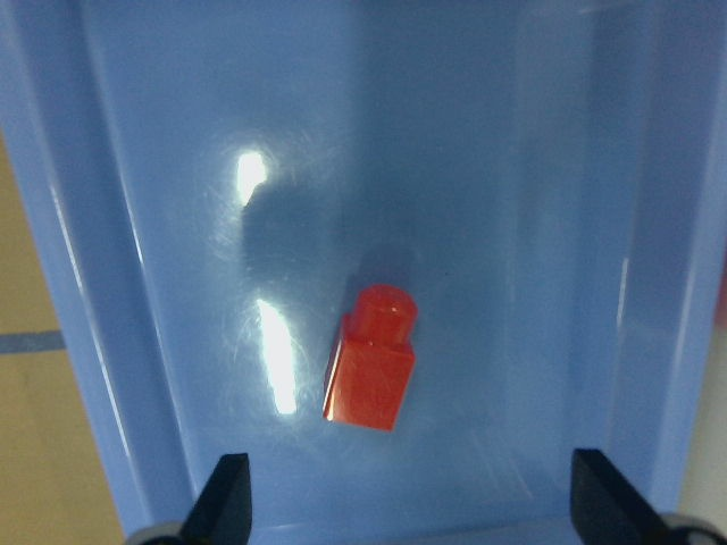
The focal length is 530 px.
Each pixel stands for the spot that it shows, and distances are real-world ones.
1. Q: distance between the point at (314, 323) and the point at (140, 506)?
Straight line: 11.1 centimetres.
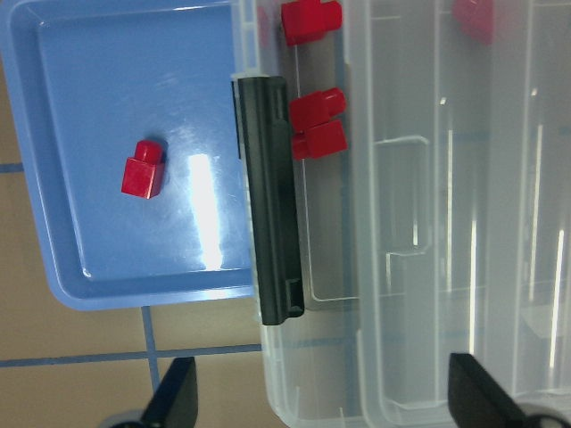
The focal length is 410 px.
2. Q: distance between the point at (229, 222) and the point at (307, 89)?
Straight line: 16.6 centimetres.
